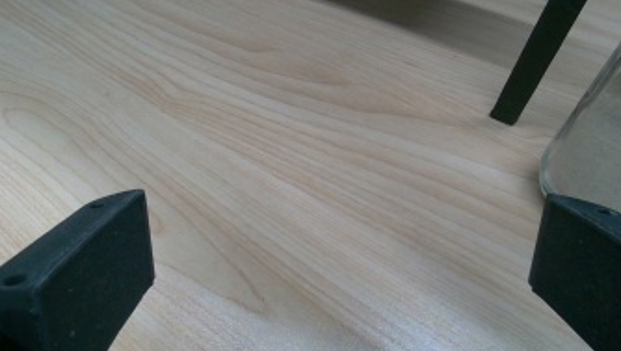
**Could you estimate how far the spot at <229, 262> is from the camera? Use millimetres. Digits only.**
90

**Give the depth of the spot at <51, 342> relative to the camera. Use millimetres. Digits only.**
40

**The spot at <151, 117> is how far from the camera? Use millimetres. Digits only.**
123

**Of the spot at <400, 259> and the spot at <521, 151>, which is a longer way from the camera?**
spot at <521, 151>

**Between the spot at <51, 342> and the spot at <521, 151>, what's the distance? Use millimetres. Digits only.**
130

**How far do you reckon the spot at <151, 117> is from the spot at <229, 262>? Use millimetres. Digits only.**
58

